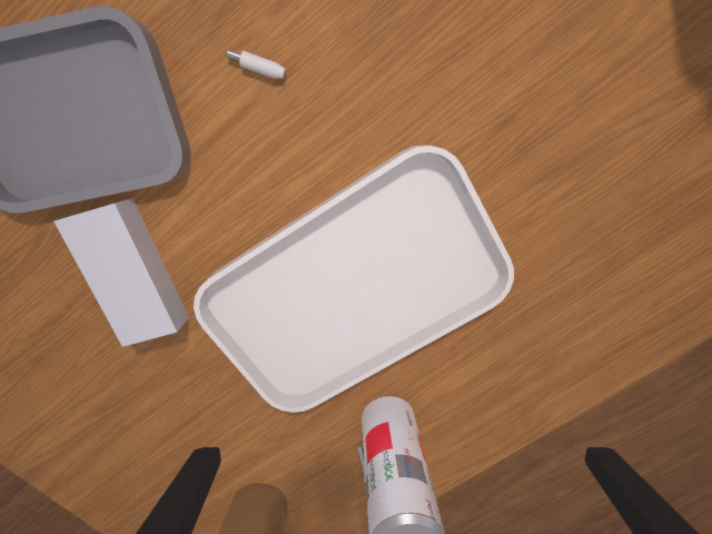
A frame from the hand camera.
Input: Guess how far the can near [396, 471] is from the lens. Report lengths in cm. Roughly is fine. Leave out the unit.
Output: 30
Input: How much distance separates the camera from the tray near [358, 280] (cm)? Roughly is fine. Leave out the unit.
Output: 34
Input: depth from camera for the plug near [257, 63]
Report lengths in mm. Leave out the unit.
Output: 278
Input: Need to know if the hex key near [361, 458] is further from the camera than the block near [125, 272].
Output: Yes.
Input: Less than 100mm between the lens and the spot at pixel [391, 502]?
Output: No.
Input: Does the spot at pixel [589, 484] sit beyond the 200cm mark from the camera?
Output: No.
